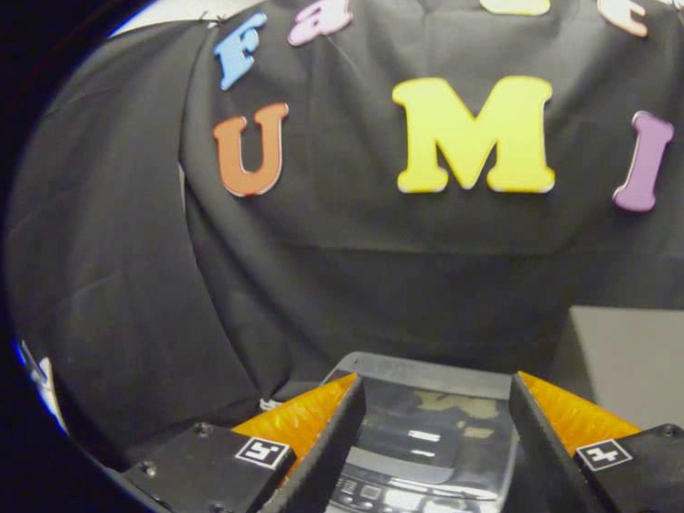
From the lens, the spot at pixel 423,315 is about 78.2 cm away.
In this image, the depth of the spot at pixel 321,448 is roughly 8.4 cm.
From the viewpoint of this photo, the spot at pixel 618,175 is 43.0 cm away.
The direct distance between the spot at pixel 463,359 and the spot at pixel 618,175 works out to 74.5 cm.
Relative to the camera, the spot at pixel 273,122 sits at a depth of 74.3 cm.
